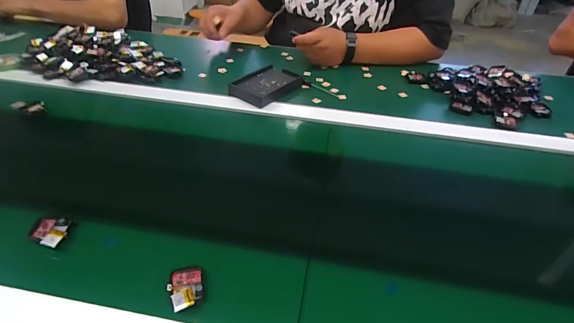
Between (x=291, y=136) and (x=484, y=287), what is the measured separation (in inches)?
27.13

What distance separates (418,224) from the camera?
1051 mm

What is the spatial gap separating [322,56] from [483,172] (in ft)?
1.570

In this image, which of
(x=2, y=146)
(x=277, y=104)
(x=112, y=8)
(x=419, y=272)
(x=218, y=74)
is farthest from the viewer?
(x=2, y=146)

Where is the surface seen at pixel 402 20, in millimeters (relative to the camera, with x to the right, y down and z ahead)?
(289, -352, 872)

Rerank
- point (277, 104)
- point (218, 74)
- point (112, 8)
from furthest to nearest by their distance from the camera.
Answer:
1. point (112, 8)
2. point (218, 74)
3. point (277, 104)

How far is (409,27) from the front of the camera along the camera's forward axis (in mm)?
848

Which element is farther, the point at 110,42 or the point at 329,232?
the point at 329,232

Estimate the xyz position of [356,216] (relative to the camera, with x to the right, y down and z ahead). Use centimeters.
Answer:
(21.9, 17.3, 109.9)

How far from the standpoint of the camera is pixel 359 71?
32.51 inches

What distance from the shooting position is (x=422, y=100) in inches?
28.93

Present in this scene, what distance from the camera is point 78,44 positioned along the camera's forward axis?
0.754 meters

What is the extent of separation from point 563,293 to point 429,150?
46.4cm

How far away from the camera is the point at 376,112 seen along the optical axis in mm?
713

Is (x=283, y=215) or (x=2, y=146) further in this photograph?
(x=2, y=146)

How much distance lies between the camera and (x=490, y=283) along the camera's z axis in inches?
37.36

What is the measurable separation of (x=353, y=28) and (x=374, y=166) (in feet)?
1.345

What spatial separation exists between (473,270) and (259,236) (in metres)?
0.615

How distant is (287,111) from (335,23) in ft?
1.243

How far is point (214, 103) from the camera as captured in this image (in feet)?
2.253

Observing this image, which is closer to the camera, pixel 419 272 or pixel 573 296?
pixel 573 296

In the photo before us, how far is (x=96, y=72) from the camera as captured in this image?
716 mm

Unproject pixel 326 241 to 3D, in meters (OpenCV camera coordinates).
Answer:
(0.126, 0.252, 1.096)
